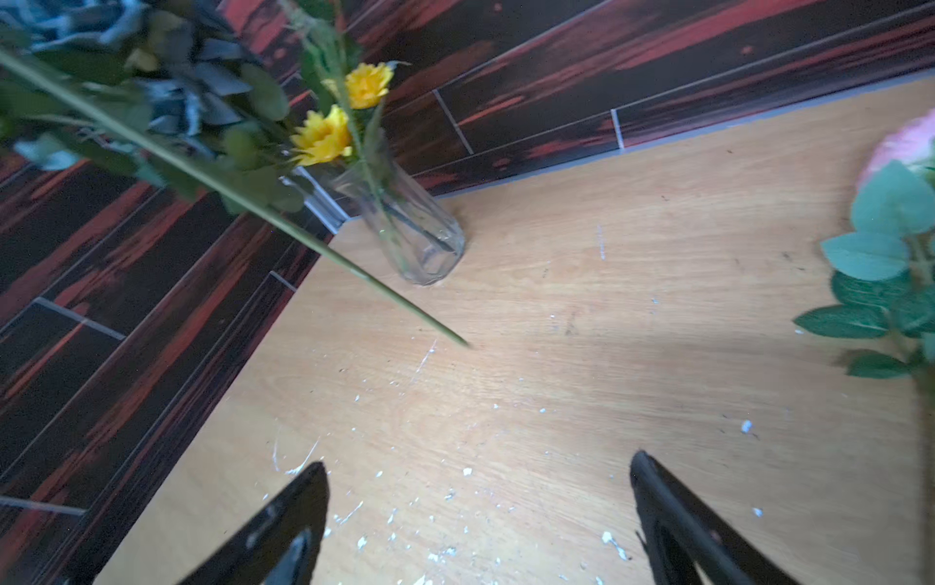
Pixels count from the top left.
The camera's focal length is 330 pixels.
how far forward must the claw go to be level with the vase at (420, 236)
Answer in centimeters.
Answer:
34.8 centimeters more.
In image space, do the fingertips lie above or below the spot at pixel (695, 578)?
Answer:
In the photo, the fingertips are above the spot at pixel (695, 578).
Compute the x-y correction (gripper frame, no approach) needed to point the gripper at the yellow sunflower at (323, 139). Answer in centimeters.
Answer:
Move the gripper 16.1 centimeters left and 6.7 centimeters up.
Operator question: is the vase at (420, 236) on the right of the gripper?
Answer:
no
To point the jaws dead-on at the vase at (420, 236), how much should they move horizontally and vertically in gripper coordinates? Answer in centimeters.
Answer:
Aligning the claw with the vase at (420, 236) in the gripper's own frame takes 7.2 centimeters left and 4.5 centimeters down.
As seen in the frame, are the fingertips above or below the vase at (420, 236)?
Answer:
The fingertips appear below the vase at (420, 236) in the frame.
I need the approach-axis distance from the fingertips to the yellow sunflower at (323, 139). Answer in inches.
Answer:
12.2 inches or so.
